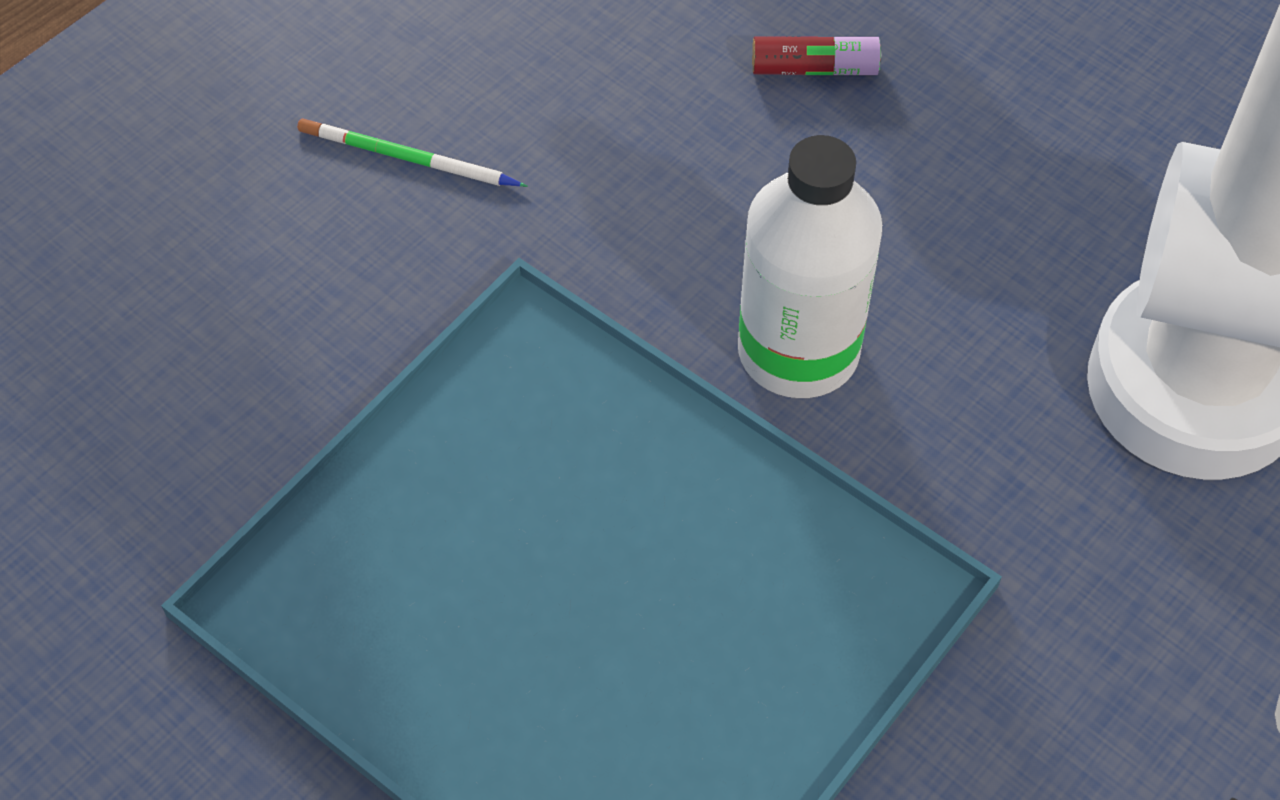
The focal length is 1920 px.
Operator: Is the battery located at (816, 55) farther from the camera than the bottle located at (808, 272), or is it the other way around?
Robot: battery
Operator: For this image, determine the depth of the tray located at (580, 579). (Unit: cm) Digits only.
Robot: 91
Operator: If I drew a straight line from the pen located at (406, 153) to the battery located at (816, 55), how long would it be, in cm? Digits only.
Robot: 23
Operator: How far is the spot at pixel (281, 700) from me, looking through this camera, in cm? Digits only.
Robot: 87
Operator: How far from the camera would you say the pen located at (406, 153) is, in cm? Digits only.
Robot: 104
